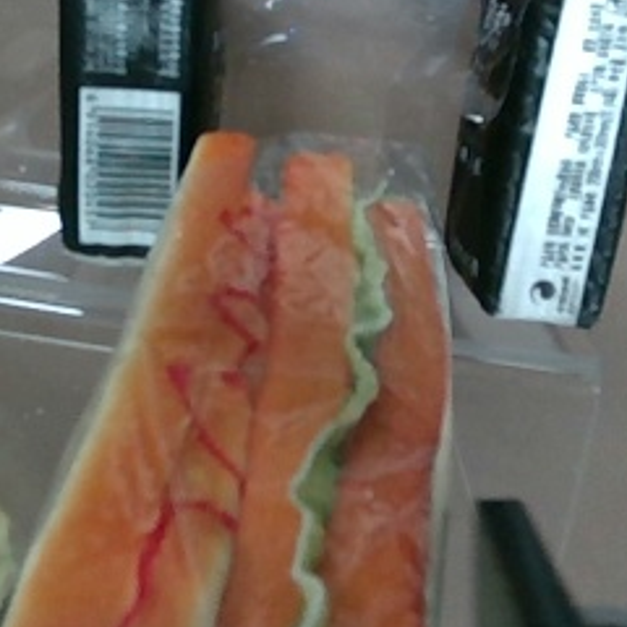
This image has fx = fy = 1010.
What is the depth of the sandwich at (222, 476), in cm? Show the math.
Real span: about 4.9 cm
Opposite edges: (74, 462), (443, 497)
Span in pixels = sqrt((443 - 74)^2 + (497 - 462)^2) = 371 px
Distance from the camera = focal length * real span / span in pixels = 1010 * 4.9 / 371 = 13.3 cm
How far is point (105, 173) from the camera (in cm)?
20.3
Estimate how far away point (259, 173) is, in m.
0.183
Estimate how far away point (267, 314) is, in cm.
15.5
